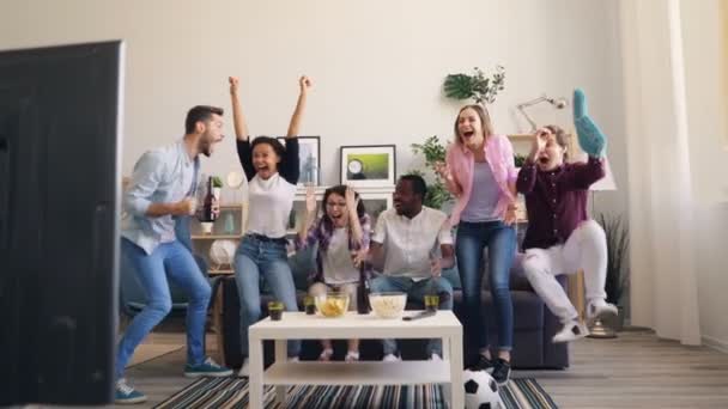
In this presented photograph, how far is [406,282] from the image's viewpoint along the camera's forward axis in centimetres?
299

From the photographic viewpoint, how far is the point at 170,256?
269cm

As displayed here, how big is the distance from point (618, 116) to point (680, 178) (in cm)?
125

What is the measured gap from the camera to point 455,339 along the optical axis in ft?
6.44

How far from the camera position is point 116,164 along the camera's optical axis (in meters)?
0.62

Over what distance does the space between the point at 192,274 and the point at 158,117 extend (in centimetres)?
268

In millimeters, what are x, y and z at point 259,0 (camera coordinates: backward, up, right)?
(-5094, 1688, -867)

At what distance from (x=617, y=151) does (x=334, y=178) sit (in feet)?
7.17

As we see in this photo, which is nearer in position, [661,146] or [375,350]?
[375,350]

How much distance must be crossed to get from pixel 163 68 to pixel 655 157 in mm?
3792

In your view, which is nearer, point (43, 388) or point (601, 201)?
point (43, 388)

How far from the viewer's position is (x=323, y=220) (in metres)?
3.16

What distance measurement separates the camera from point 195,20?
5.11m

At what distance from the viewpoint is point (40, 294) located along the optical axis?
1.98 ft

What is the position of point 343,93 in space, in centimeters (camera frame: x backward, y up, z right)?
(-494, 89, -17)

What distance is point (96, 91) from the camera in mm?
623

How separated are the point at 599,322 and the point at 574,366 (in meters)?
1.16

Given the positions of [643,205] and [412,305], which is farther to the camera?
[643,205]

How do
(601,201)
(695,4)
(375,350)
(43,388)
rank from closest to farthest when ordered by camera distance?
1. (43,388)
2. (375,350)
3. (695,4)
4. (601,201)

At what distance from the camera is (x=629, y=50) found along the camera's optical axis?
4.27 metres

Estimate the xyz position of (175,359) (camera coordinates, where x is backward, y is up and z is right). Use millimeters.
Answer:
(-3457, -870, -1059)

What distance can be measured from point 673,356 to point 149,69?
14.2 feet

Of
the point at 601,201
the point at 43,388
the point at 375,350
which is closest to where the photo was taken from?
the point at 43,388
